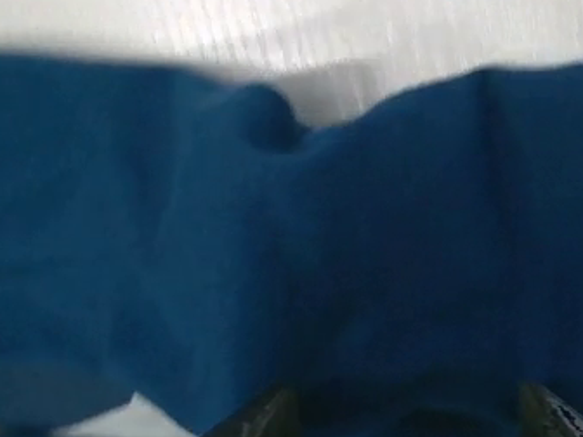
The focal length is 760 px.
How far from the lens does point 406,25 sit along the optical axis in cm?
15.6

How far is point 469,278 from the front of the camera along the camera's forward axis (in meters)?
0.159

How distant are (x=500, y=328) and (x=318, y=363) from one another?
0.138ft

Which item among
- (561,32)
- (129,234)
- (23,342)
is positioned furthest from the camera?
(23,342)

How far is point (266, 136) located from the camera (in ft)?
0.543

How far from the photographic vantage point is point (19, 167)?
19.6 cm

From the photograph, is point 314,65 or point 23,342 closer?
point 314,65

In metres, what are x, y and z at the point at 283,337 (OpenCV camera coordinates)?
(-0.001, 0.027, 0.170)

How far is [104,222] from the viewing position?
0.189 meters

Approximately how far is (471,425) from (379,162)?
6.6cm

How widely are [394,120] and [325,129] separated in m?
0.017

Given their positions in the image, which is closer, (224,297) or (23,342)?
(224,297)

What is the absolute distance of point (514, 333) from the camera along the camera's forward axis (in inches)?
6.31

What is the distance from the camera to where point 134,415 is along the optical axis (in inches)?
8.12

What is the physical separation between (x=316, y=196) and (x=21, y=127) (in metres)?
0.080

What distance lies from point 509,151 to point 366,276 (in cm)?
4.1

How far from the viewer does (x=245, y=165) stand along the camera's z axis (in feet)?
0.535

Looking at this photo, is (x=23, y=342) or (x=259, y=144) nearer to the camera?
(x=259, y=144)

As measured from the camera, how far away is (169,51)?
0.179m

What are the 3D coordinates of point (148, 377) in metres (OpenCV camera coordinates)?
(-0.035, 0.039, 0.192)

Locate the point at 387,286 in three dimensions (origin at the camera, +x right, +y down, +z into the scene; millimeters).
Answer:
(21, 15, 164)

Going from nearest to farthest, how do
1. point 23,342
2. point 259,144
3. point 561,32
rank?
point 561,32 < point 259,144 < point 23,342

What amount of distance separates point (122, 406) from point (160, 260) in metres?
0.049
